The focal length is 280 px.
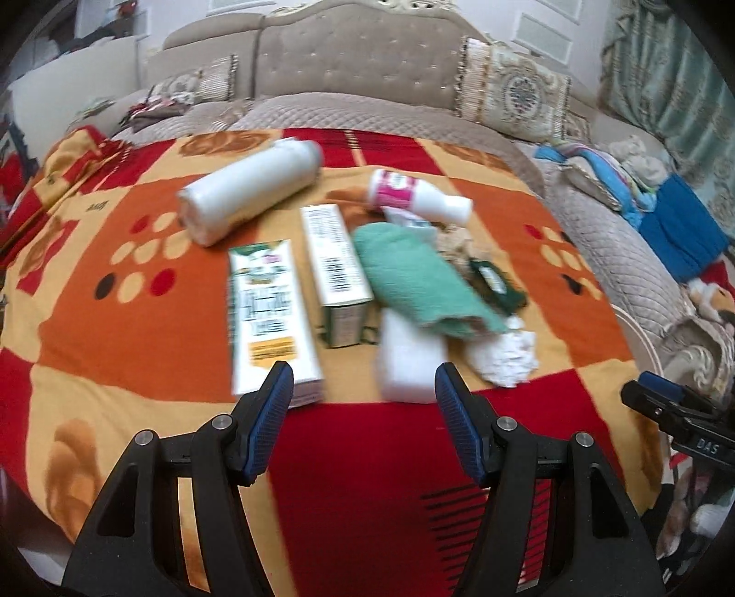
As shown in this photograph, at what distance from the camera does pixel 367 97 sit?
116.2 centimetres

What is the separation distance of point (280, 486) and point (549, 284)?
0.315 meters

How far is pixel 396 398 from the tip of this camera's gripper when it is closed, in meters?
0.051

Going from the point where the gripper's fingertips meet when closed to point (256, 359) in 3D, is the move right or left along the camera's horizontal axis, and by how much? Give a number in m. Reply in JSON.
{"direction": "left", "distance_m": 0.057}

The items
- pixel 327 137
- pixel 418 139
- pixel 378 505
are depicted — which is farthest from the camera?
pixel 418 139

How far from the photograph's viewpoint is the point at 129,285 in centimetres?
20.4

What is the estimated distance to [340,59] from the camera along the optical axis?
1063 millimetres

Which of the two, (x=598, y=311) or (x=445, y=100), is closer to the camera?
(x=598, y=311)

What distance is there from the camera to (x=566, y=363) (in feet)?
0.671

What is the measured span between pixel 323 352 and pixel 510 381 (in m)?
0.133

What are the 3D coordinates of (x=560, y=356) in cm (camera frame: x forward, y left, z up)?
(20.9, -17.9, -5.1)

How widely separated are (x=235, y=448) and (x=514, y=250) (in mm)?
329

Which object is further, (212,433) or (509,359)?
(509,359)

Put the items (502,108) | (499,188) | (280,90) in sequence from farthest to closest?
(280,90) → (502,108) → (499,188)

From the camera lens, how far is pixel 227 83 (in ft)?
3.536

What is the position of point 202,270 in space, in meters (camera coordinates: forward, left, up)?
(0.227, 0.147, 0.027)

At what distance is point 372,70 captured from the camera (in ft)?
3.621

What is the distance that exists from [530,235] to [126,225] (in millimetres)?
533

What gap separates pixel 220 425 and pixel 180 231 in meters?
0.268

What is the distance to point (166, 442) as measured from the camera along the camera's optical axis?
65 millimetres

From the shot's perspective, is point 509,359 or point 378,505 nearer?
point 378,505

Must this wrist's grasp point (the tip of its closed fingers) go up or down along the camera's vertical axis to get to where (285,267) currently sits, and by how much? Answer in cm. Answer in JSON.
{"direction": "up", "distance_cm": 5.7}

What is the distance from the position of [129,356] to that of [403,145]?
516 millimetres

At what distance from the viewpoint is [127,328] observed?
6.97 inches

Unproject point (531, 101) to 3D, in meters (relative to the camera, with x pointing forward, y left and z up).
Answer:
(1.030, -0.897, 1.063)

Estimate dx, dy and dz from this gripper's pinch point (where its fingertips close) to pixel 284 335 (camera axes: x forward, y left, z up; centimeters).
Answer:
(2.4, 4.4, 1.5)

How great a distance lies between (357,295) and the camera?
0.537 ft
